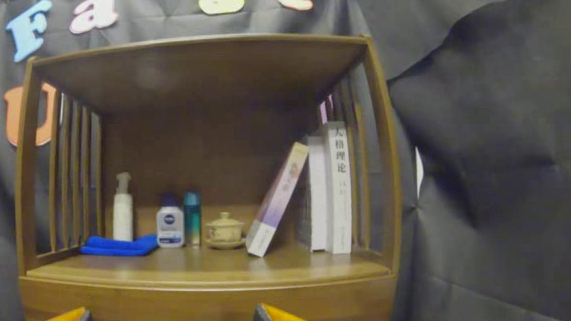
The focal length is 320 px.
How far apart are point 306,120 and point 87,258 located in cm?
61.9

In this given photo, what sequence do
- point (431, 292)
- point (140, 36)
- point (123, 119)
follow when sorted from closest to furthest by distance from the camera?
1. point (123, 119)
2. point (431, 292)
3. point (140, 36)

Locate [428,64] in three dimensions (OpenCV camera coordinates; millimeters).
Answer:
(515, -367, 966)

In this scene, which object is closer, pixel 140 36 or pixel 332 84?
pixel 332 84

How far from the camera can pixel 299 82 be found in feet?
2.150

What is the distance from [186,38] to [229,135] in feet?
1.144

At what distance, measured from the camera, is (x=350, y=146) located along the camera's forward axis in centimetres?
60.7

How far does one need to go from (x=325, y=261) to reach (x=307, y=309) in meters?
0.139

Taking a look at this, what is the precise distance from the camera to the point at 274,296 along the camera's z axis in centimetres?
39.0

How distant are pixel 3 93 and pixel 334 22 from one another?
1.456m

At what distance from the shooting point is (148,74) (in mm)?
538

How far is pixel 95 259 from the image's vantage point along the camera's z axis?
0.481 m

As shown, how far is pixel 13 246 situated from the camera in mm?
857

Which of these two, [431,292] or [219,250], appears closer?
[219,250]

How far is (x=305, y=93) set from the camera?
72.1 cm

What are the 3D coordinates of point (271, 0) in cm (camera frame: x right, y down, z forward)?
(0.1, -81.6, 128.0)

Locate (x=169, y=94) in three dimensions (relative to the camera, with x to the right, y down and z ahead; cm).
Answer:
(-24.0, -16.7, 64.6)

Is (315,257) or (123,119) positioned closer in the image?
(315,257)

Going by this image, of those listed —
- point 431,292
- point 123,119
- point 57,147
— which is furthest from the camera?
point 431,292

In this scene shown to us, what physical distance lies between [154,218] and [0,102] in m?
0.955

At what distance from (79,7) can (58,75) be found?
1082mm

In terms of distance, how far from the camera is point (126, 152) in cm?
72.0

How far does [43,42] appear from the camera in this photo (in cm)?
104.6
